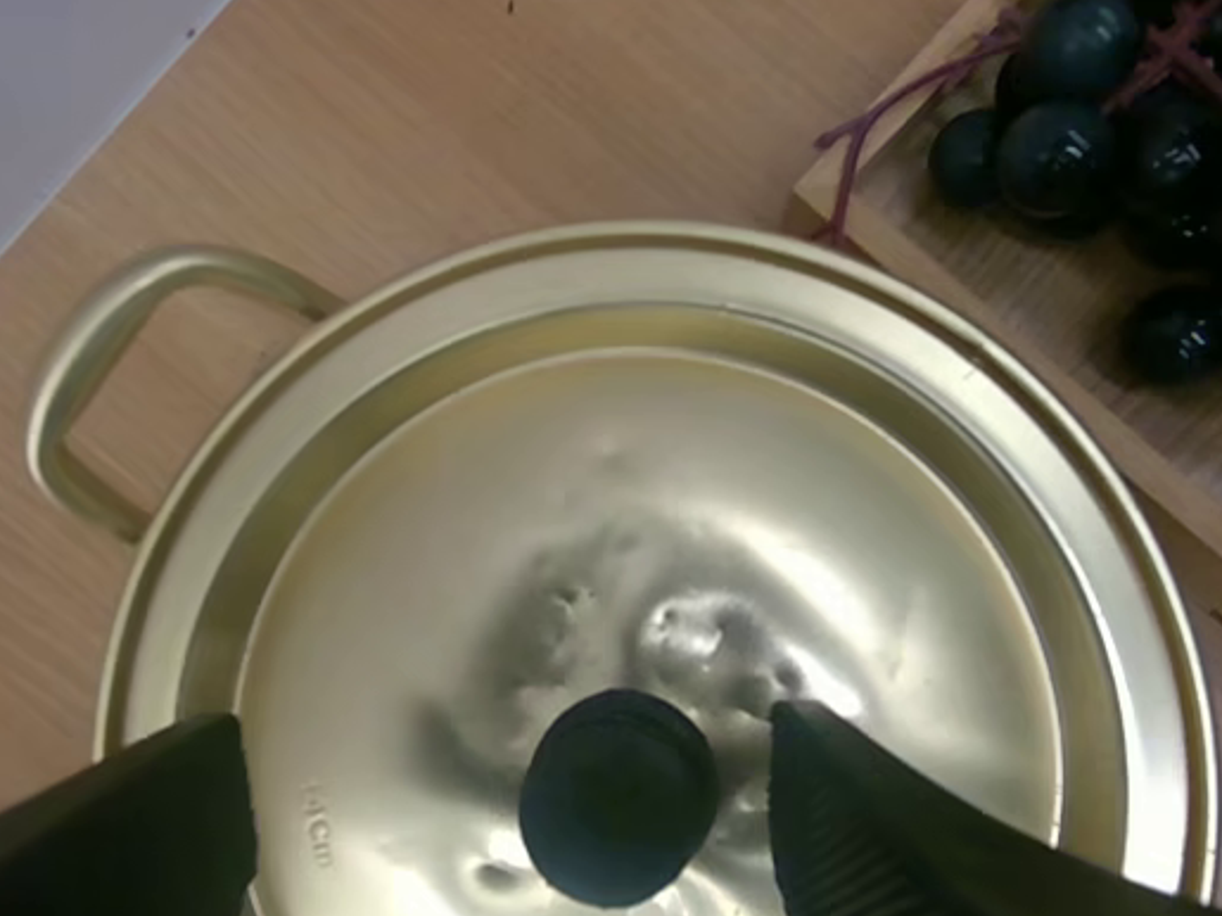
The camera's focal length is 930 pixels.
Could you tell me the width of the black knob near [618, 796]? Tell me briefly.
Edge to edge, the black knob near [618, 796] spans 25mm.
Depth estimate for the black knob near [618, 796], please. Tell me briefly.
The black knob near [618, 796] lies at roughly 115mm from the camera.
